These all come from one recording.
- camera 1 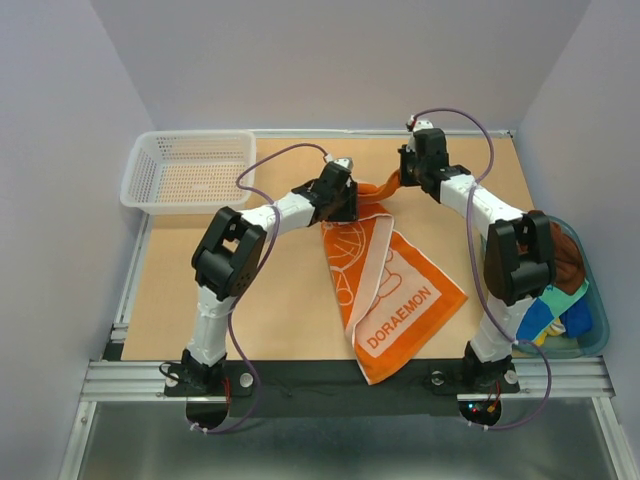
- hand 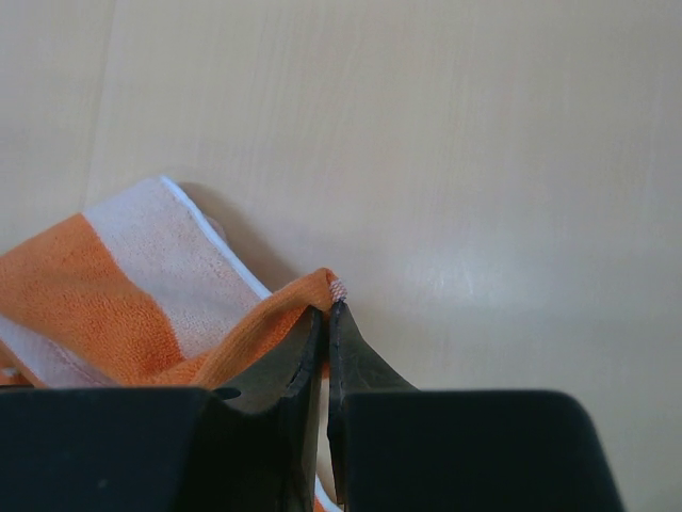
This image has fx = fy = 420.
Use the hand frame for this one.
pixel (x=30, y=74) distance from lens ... 29.4 cm
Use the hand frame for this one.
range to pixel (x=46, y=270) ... 21.2 cm
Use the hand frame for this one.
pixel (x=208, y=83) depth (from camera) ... 28.4 cm
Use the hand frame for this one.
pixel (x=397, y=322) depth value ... 26.1 cm
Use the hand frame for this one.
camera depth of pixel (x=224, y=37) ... 28.5 cm
